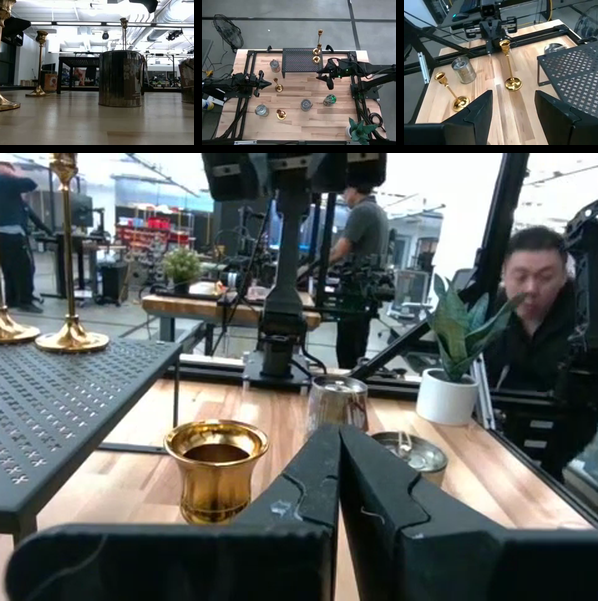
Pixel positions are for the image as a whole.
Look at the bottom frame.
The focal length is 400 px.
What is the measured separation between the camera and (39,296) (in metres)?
4.024

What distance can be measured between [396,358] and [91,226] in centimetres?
400.4

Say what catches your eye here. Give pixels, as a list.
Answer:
- person [541,353]

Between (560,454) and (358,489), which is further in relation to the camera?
(560,454)

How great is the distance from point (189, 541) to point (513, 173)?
783mm

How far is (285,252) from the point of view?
2.365 feet

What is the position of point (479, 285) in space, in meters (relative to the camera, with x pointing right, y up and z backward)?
(0.318, 0.162, -0.710)

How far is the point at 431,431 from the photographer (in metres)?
0.666

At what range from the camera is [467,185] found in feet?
11.712

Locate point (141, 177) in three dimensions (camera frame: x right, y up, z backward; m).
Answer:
(-1.437, 1.824, -3.680)

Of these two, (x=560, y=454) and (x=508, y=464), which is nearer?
(x=508, y=464)

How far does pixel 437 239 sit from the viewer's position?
12.417 feet

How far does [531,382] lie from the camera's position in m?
0.944

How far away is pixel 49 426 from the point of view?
24.6 centimetres

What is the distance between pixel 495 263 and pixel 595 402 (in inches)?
14.74

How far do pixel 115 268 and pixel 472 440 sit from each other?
4051 millimetres

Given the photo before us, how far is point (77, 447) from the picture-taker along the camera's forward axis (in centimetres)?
22.9

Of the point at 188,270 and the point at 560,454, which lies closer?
the point at 560,454
